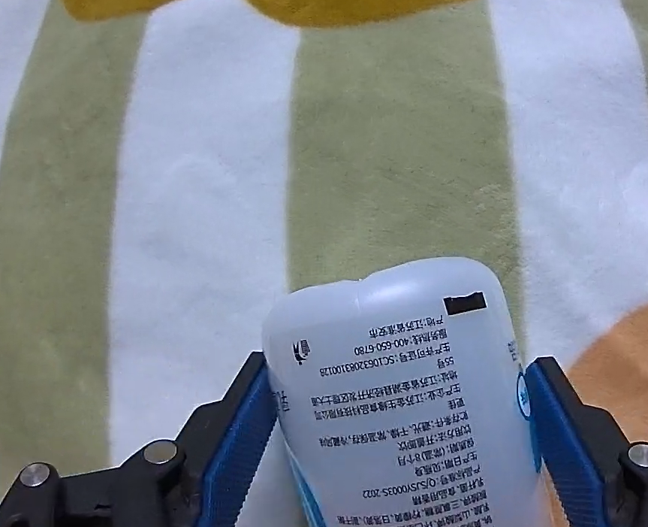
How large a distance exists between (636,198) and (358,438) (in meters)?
0.127

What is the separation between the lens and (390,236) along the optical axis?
0.465 feet

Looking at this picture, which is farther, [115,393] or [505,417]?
[115,393]

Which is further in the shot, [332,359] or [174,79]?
[174,79]

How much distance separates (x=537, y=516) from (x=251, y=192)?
0.126 m

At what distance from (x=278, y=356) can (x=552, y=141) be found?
11.5 cm

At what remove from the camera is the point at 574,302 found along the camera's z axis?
0.131 meters

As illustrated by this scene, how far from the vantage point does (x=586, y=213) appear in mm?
136

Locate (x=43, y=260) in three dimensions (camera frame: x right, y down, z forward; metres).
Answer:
(-0.111, 0.000, 0.158)

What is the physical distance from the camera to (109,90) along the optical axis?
0.166 metres

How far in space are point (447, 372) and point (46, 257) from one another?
0.153 metres

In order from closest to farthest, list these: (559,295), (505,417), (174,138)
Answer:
(505,417) < (559,295) < (174,138)

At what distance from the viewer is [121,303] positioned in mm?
151

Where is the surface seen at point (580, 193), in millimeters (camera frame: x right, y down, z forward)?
(85, -24, 137)

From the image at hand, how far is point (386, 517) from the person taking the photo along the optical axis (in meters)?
0.084

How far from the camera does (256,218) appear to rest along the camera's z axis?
149 millimetres

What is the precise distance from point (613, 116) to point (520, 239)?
0.211 ft

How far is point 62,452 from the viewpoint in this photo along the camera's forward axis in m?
0.144

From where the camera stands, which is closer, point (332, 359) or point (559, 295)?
point (332, 359)

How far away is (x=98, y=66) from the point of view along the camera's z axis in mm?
168

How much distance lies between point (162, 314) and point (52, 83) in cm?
11.9

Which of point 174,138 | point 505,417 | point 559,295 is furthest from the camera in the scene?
point 174,138

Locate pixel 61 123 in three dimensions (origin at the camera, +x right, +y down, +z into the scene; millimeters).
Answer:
(-112, -56, 166)
